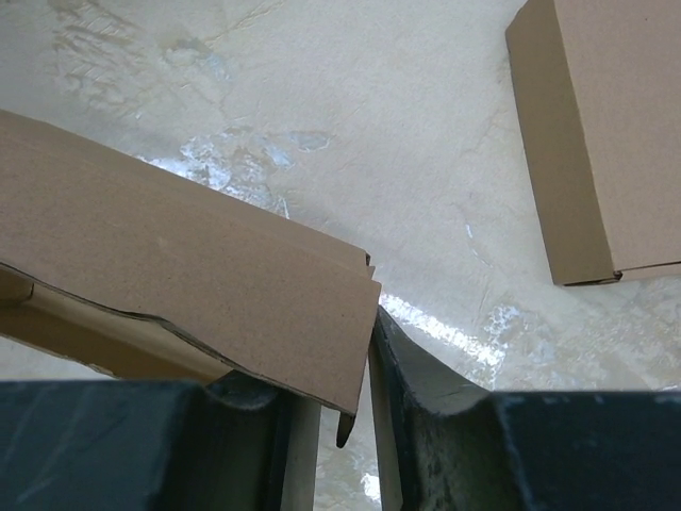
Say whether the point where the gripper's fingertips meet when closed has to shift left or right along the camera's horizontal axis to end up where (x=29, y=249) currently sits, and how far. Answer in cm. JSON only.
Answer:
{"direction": "left", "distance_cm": 6.2}

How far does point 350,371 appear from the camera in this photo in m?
0.085

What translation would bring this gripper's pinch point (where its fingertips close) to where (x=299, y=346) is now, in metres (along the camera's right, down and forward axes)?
(-0.009, -0.001, -0.065)

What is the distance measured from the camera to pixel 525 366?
0.840 feet

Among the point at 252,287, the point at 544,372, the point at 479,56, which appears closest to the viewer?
the point at 252,287

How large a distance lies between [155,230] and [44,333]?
0.576ft

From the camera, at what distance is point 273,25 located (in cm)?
27.4

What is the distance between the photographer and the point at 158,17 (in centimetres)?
26.9

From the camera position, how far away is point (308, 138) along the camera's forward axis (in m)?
0.265

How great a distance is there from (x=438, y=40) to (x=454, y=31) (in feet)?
0.045

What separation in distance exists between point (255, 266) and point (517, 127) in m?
0.244

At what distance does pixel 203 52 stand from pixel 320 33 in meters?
0.077

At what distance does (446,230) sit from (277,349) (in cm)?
20.0

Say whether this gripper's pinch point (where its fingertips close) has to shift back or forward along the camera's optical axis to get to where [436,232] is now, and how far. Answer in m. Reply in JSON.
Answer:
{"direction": "forward", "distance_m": 0.114}

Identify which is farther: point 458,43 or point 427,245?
point 458,43

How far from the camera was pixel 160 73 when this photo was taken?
26.4 cm

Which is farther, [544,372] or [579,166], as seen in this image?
[544,372]

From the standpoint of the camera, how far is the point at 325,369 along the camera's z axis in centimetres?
8.3

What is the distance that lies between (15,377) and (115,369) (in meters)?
0.069

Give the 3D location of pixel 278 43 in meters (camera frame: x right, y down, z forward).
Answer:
(-0.046, -0.143, 0.272)

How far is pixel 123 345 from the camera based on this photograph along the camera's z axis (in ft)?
0.745

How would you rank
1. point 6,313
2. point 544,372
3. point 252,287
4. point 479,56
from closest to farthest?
point 252,287
point 6,313
point 544,372
point 479,56

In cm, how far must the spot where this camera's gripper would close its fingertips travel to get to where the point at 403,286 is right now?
11.3

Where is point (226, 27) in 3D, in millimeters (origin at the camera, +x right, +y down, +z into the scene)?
(-80, -154, 271)

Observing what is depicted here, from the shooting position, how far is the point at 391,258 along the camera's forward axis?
0.259 metres

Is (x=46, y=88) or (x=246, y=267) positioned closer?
(x=246, y=267)

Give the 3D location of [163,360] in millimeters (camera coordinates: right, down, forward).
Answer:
(-101, 54, 227)
